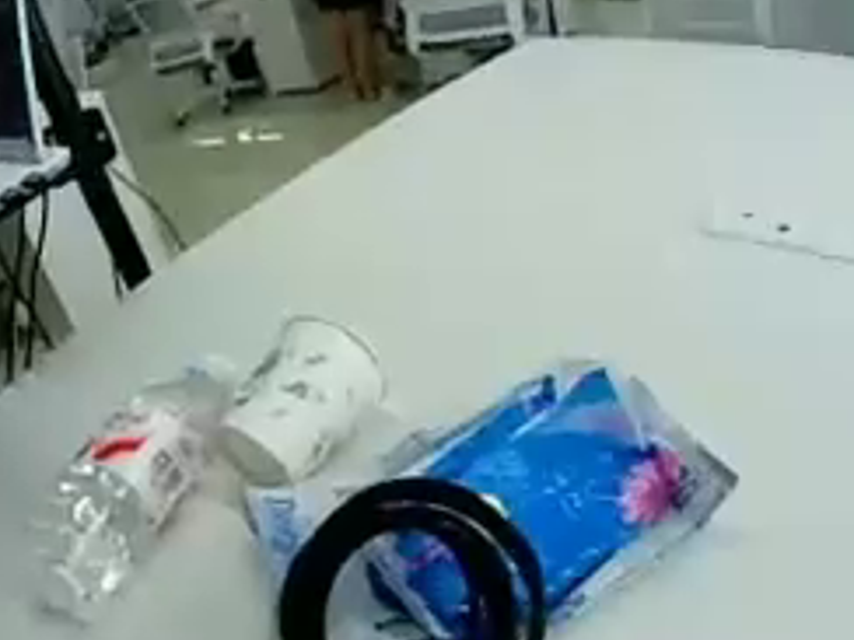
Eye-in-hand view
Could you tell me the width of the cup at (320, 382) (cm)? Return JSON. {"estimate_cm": 5.9}
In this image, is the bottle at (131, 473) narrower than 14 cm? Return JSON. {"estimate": true}
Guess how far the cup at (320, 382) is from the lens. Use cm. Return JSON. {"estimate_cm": 38.2}
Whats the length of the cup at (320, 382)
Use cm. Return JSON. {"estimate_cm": 9.4}
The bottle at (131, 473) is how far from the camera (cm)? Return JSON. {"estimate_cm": 37.3}
